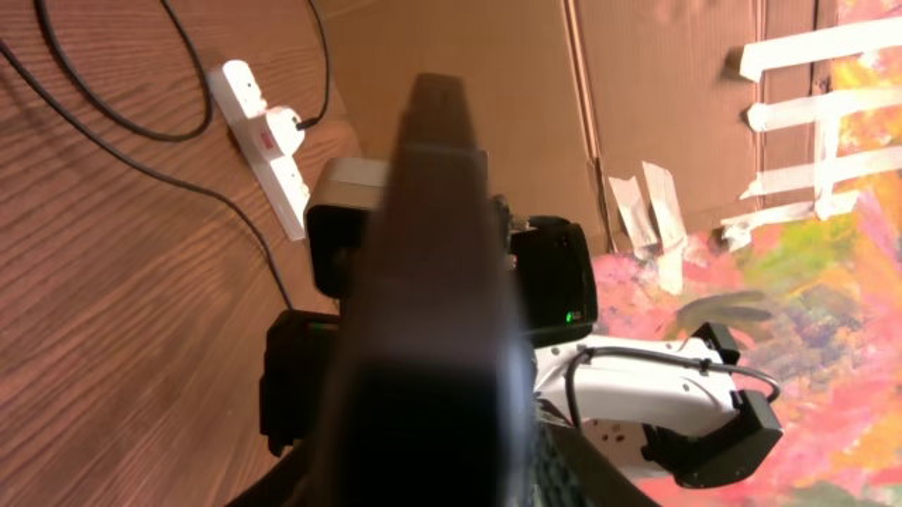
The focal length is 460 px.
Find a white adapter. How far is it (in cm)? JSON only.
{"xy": [264, 127], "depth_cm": 47.3}
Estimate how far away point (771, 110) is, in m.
0.863
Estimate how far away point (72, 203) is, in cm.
29.3
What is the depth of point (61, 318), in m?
0.270
